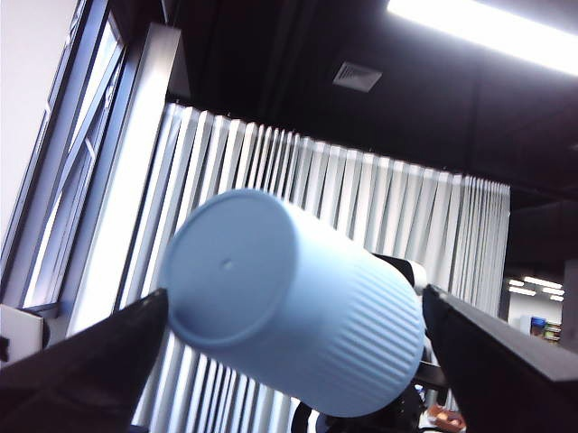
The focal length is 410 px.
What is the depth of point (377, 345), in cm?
13.3
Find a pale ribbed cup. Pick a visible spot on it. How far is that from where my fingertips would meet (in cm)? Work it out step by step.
Where the fingertips would meet: pixel (295, 299), depth: about 13.3 cm
Pale ribbed cup: pixel (298, 306), depth: about 11.7 cm
Ahead = object depth - fingertip depth = 11.7 - 13.3 = -1.6 cm
Right of the fingertips: about 0.1 cm
Down from the fingertips: about -0.1 cm
Distance = sqrt(ahead^2 + right^2 + down^2) = sqrt((-1.6)^2 + 0.1^2 + (-0.1)^2) = 1.6 cm
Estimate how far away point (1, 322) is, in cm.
111.1
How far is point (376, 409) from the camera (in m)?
0.14
